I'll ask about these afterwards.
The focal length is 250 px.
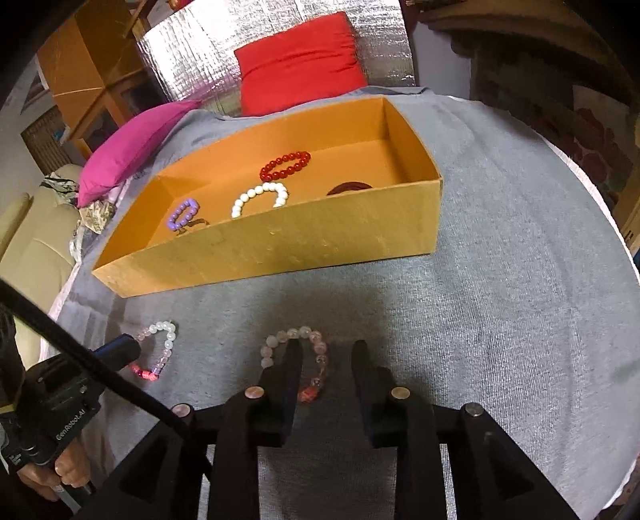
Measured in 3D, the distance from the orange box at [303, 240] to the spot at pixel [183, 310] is 5.3 in.
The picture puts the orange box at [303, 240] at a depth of 6.2 in.
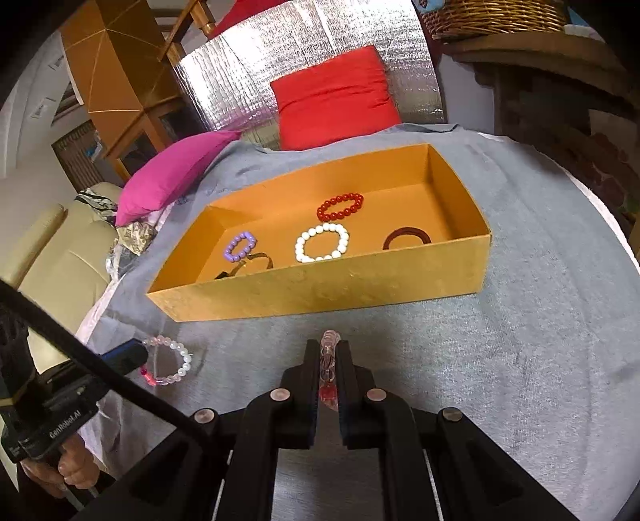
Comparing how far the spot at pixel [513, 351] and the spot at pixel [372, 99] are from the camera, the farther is the spot at pixel [372, 99].
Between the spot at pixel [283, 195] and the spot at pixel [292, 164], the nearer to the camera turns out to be the spot at pixel [283, 195].
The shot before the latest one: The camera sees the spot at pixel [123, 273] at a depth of 7.8 in.
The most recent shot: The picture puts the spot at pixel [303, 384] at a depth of 3.5 in.
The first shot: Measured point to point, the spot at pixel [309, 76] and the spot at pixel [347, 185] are 24.0 in apart.
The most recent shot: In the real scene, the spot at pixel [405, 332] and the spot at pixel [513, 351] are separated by 3.5 in, point to point.
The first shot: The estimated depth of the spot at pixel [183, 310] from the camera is 7.8 in.
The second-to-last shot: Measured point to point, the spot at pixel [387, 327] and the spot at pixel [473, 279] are 2.7 in apart.
